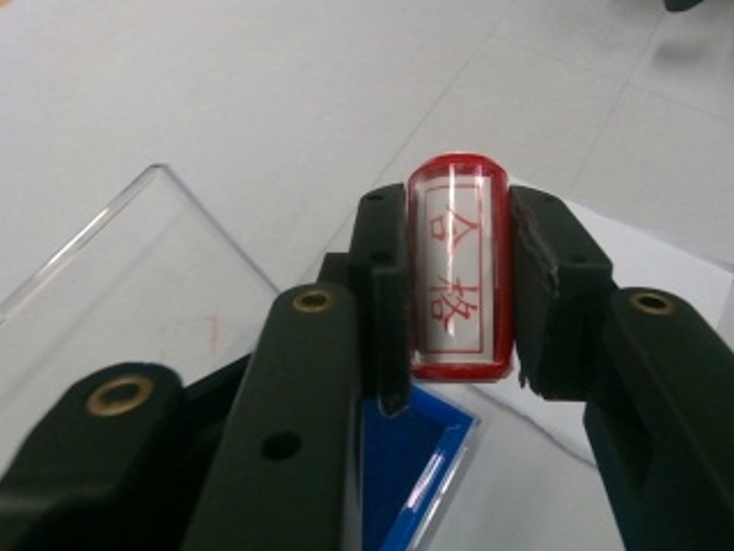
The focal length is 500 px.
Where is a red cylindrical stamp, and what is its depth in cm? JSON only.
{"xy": [459, 315], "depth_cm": 10.3}
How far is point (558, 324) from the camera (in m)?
0.085
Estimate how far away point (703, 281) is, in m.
0.231
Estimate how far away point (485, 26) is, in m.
0.322
